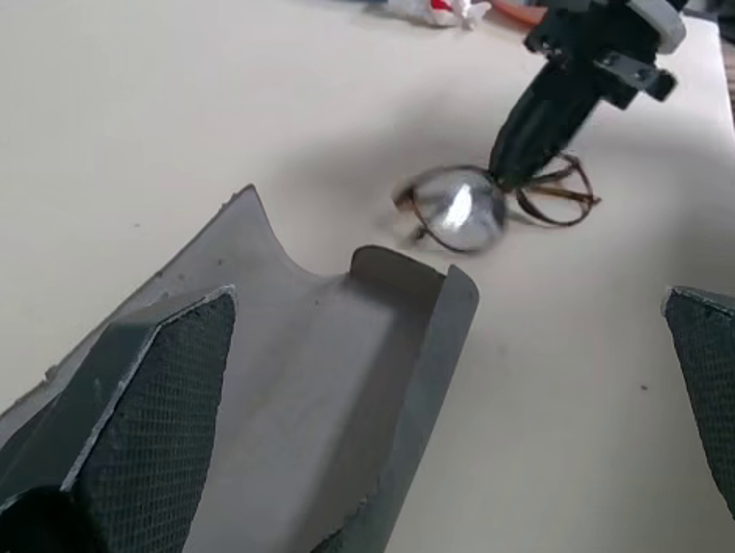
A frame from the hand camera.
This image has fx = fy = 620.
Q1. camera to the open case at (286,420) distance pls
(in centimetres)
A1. 22.5 centimetres

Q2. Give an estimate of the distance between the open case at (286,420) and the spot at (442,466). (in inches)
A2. 2.3 inches

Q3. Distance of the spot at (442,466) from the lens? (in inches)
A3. 8.5 inches

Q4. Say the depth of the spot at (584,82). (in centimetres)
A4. 29.6 centimetres

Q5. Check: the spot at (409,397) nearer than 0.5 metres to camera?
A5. yes

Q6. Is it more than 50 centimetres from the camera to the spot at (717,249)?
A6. no

